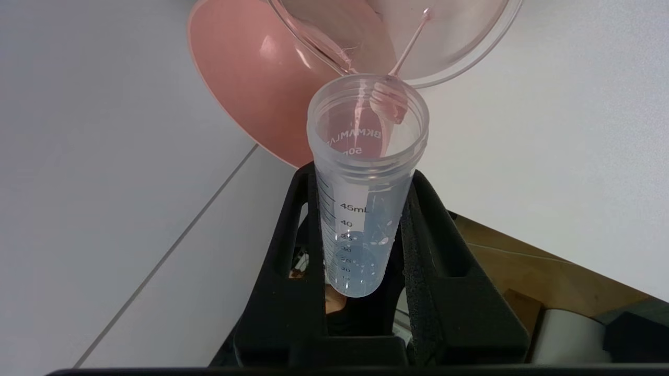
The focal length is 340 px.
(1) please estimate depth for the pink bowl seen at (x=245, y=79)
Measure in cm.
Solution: Close to 26.5 cm.
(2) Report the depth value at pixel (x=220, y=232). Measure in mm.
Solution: I'd say 448 mm.
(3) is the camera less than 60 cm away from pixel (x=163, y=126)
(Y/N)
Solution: Y
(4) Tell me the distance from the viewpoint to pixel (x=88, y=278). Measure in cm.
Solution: Close to 30.4 cm.
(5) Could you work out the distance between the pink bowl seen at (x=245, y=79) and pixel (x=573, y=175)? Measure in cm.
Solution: Around 25.5 cm.
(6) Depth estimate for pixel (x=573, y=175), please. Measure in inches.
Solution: Looks like 9.5 in.
